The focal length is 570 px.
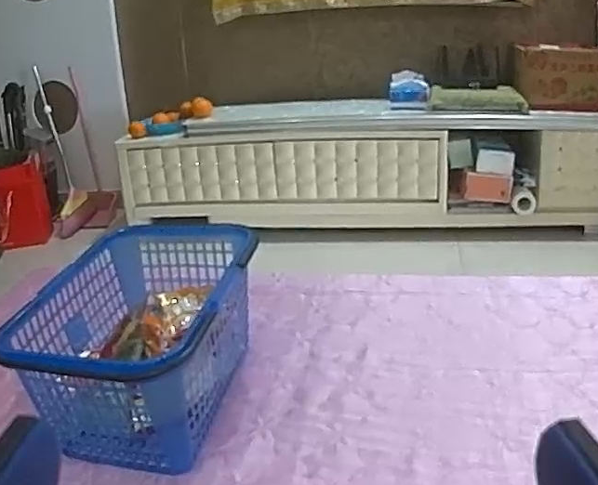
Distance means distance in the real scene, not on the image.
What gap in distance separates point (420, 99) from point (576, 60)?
53.3 cm

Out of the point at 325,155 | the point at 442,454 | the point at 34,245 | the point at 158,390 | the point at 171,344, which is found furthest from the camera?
the point at 34,245

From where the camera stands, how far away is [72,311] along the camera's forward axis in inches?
20.15

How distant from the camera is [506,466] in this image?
40.7cm

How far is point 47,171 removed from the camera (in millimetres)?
2135

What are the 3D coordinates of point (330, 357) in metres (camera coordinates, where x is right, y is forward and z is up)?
(0.032, 0.572, -0.117)

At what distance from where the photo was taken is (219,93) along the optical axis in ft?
7.004

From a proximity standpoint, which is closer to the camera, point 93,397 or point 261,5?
point 93,397

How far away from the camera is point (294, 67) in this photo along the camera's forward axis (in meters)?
2.042

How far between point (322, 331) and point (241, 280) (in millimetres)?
154

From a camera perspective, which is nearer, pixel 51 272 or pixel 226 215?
pixel 51 272

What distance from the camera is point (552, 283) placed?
2.185 ft

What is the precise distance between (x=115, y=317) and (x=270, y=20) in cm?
166.4

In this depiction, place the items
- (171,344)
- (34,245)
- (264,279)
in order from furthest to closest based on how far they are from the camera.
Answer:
(34,245) > (264,279) > (171,344)

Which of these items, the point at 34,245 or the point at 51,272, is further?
the point at 34,245

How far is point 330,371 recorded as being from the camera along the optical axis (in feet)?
1.805

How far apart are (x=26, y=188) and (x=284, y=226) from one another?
0.993m

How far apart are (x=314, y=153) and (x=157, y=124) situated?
21.92 inches

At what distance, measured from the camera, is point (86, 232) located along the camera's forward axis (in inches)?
83.79

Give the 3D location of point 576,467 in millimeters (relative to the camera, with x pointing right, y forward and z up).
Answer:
(51, 90, -41)

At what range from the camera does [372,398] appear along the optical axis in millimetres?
506

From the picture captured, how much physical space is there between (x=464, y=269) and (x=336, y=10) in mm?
1029

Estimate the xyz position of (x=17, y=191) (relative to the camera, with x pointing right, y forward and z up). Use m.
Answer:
(-1.063, 1.963, 0.196)
